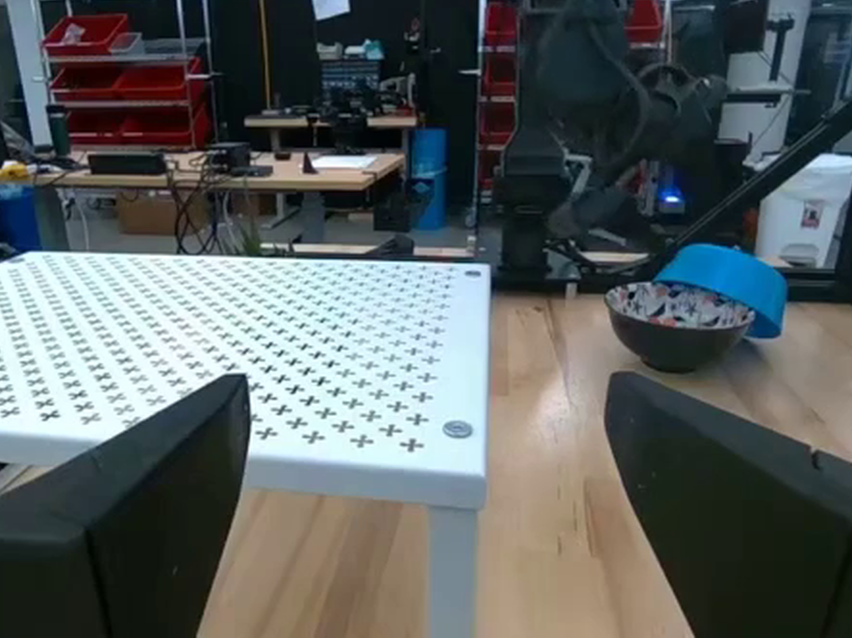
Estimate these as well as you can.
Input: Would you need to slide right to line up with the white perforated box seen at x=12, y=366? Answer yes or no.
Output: no
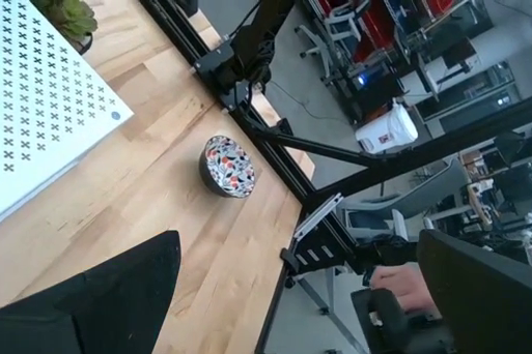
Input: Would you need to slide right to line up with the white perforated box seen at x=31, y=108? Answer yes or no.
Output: no
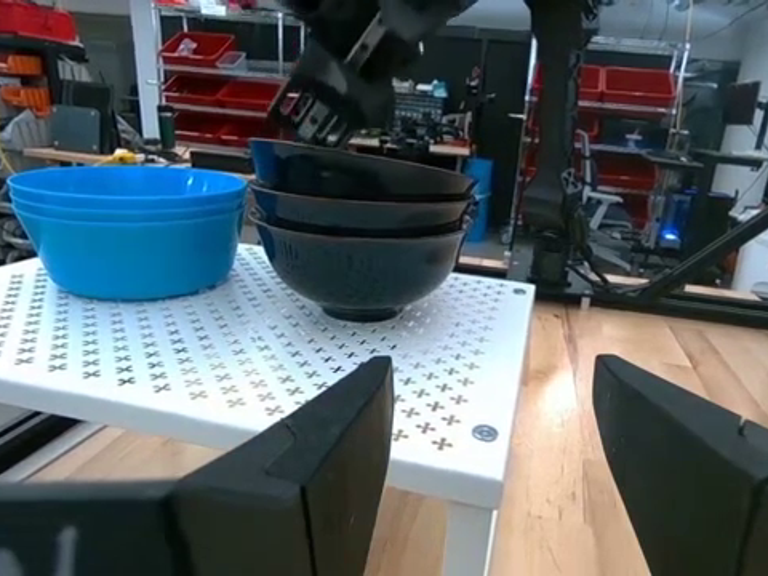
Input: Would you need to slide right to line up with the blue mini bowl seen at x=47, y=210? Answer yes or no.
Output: no
